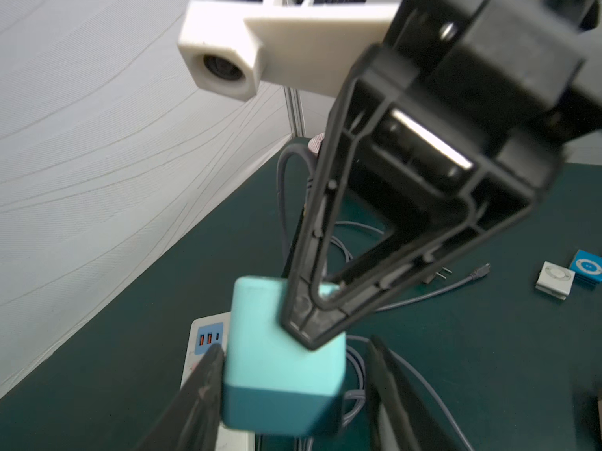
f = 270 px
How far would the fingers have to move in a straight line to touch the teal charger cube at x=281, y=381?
1.2 centimeters.
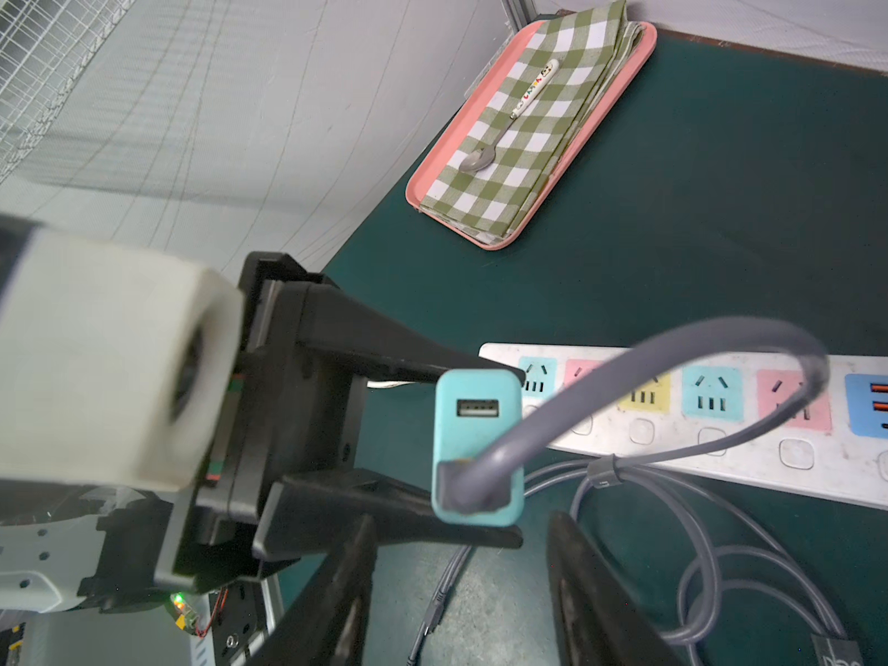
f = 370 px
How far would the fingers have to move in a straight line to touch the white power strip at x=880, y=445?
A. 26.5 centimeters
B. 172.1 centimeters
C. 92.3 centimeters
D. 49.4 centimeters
A
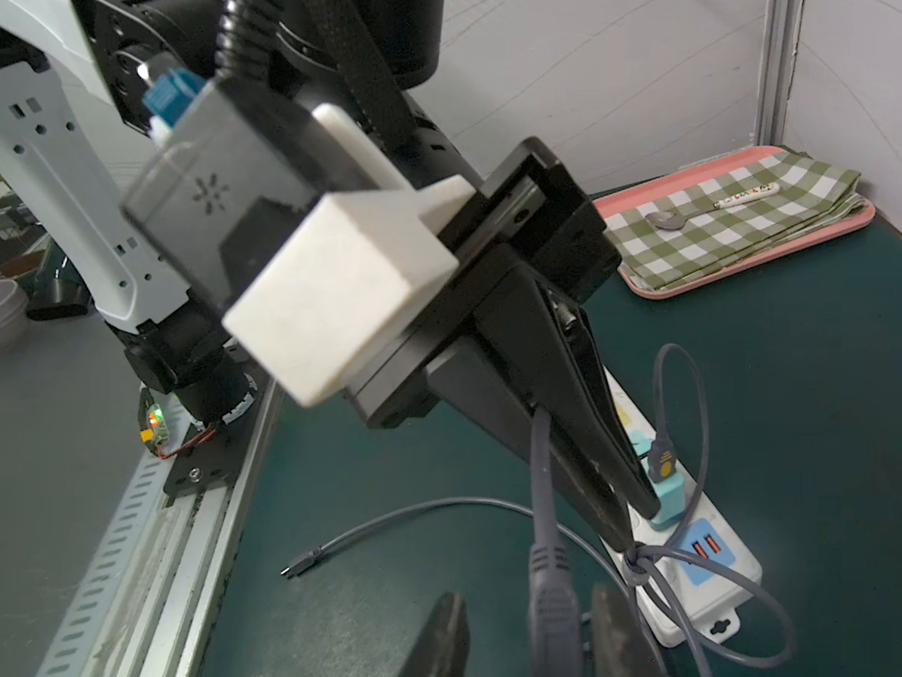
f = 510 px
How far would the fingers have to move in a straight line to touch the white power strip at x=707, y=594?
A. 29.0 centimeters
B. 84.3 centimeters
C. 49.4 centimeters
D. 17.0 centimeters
A
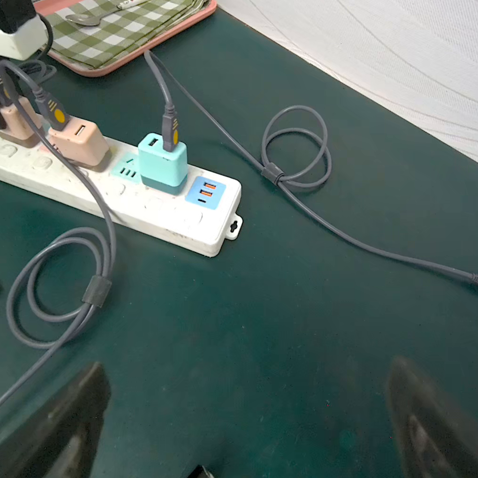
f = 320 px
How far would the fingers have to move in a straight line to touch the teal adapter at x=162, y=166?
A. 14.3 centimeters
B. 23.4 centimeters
B
